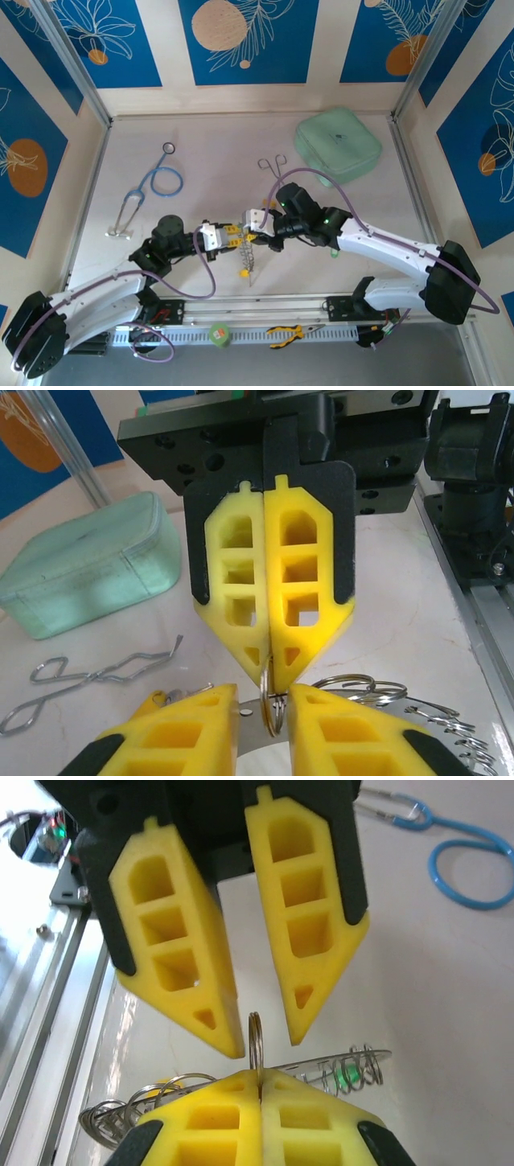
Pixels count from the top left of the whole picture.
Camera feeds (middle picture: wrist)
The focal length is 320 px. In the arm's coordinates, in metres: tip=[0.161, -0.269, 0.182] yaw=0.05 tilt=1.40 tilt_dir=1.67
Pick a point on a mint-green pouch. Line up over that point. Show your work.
Mint-green pouch: pixel (88, 572)
Spot straight below the gripper: (262, 700)
Offset right in the image: about -0.273 m
Offset up in the image: about 0.304 m
Image right, in the arm's axes = (cos(yaw), sin(yaw)) = (cos(0.05), sin(0.05)) = (0.999, 0.050)
Image up, in the arm's axes = (-sin(yaw), cos(yaw)) = (-0.050, 0.999)
Move = offset right * image right + offset up * image up = -0.273 * (0.999, 0.050) + 0.304 * (-0.050, 0.999) = (-0.288, 0.290) m
Target = tip + move = (0.161, -0.269) + (-0.288, 0.290) = (-0.127, 0.021) m
Distance to move = sqrt((-0.288)^2 + 0.290^2) = 0.409 m
Lined up to begin with (within 0.02 m)? 0.409 >= 0.02, so no
